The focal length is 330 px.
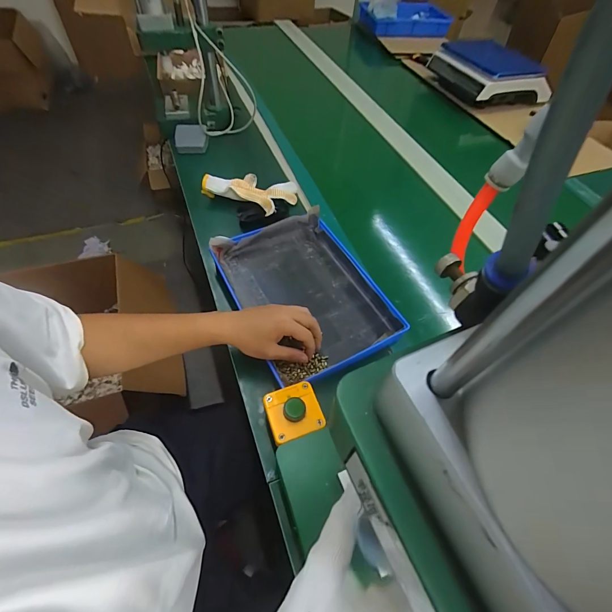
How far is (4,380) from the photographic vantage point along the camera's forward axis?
24.0 cm

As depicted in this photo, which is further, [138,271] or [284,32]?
[284,32]

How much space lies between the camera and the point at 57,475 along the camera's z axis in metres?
0.254

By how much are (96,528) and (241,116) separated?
1.044 metres

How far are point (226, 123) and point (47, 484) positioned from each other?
952 mm

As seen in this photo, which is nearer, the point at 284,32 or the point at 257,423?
the point at 257,423

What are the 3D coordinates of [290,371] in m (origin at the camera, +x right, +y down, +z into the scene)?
(-0.024, 0.102, 0.508)

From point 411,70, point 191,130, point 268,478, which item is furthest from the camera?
point 411,70

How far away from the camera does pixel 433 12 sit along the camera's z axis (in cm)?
143.9

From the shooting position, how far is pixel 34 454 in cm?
23.6

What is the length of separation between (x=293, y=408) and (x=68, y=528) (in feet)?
0.785

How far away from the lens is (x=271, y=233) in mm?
665

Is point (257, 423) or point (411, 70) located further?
point (411, 70)

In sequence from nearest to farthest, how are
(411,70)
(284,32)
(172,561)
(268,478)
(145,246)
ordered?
(172,561) < (268,478) < (411,70) < (284,32) < (145,246)

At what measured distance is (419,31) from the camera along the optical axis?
1.521 metres

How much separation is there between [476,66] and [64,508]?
1391 millimetres

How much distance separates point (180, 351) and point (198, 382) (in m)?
1.066

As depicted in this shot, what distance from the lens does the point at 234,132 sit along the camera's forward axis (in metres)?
0.917

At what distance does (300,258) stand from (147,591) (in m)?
0.525

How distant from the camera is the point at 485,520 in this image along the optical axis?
0.090 metres

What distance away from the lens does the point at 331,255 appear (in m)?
0.662

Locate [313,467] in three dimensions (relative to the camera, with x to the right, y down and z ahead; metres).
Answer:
(0.009, 0.195, 0.393)

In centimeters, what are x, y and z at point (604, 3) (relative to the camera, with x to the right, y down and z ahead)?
(5.6, -5.7, 6.1)
